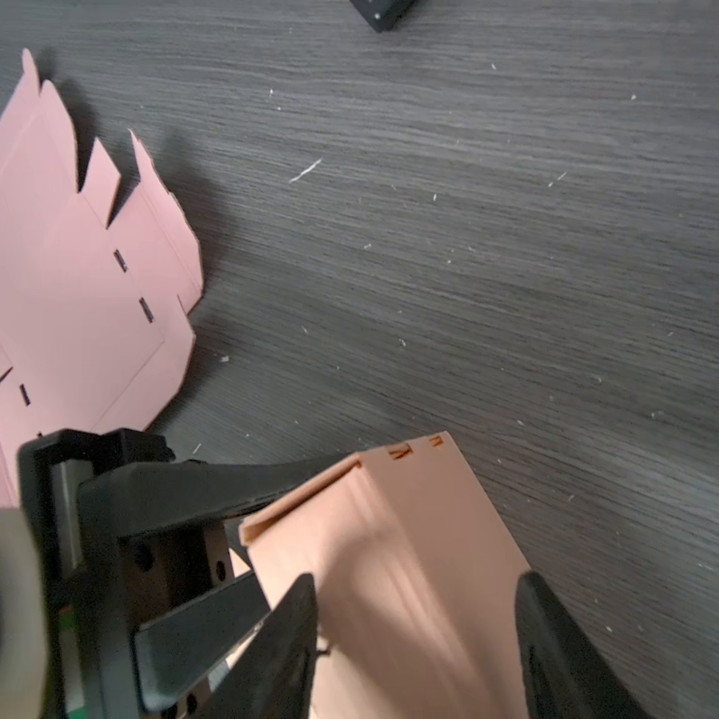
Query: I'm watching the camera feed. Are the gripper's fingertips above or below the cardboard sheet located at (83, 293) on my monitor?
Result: Below.
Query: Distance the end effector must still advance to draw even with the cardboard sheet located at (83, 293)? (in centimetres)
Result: ~23.2 cm.
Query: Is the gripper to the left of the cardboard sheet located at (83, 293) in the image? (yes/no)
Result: No.
